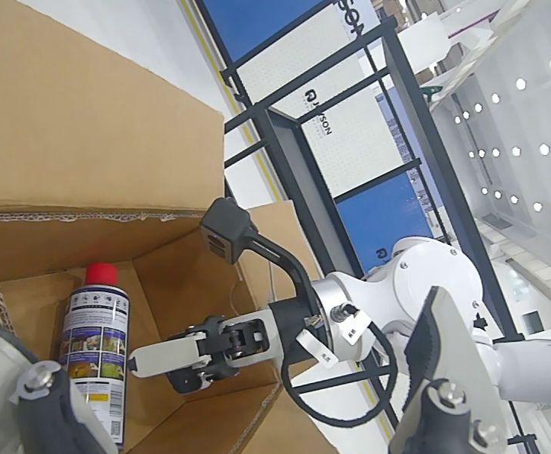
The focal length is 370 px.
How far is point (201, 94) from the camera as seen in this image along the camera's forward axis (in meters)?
2.679

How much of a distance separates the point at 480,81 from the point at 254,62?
4280mm

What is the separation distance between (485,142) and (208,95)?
4.704 meters

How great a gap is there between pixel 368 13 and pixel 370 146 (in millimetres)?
1087

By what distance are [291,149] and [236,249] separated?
806 mm

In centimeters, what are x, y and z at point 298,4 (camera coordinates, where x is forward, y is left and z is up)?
(296.5, -17.3, 167.9)

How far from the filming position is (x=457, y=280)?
0.291 meters

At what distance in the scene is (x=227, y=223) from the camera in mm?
294

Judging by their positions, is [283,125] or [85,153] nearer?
[85,153]

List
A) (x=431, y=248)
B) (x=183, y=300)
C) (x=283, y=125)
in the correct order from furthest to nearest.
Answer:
(x=283, y=125)
(x=183, y=300)
(x=431, y=248)

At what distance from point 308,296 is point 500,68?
21.280 ft

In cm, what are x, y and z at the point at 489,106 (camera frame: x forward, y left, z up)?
(576.8, -317.4, 178.1)

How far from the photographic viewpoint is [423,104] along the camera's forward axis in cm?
85.3

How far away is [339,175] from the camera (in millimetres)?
2966

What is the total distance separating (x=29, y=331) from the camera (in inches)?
12.49

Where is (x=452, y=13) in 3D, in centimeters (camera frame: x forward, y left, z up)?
(458.0, -206.0, 247.8)

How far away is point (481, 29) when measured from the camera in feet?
15.536

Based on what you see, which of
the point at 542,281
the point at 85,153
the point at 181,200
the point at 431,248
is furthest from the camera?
the point at 542,281

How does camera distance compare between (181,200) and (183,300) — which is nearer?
(181,200)

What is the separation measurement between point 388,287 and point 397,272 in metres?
0.014

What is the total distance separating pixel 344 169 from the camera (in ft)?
9.659

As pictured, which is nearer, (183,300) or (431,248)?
(431,248)

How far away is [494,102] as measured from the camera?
18.825 ft
